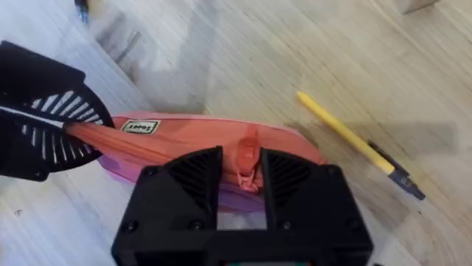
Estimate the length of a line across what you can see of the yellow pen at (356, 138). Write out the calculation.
True size ≈ 14.8 cm
Endpoints: (300, 91), (425, 196)
Apparent size = sqrt((425 - 300)^2 + (196 - 91)^2) = 163 px
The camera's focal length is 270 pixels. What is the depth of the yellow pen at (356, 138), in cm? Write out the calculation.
Distance = focal length * true size / apparent size = 270 * 14.8 / 163 = 24.5 cm
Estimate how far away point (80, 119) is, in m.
0.223
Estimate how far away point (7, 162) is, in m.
0.179
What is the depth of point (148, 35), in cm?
30.8
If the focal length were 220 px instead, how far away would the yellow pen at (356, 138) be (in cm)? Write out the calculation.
Distance = focal length * true size / apparent size = 220 * 14.8 / 163 = 20.0 cm
